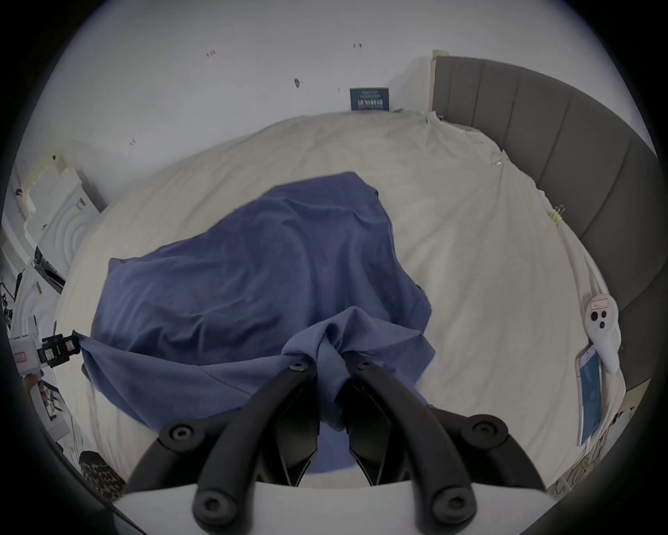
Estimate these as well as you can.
- Does point column 237, row 304 fall at a range of less than 10cm from the camera? Yes or no?
= No.
- Order point column 357, row 120 and point column 372, row 208 by distance to the camera: which is closest?
= point column 372, row 208
- What's the depth of point column 293, row 95 in this frame in cm? Digits only.
= 63.3
- Depth estimate for point column 484, row 339, please. Answer in cm. Digits only.
= 15.5
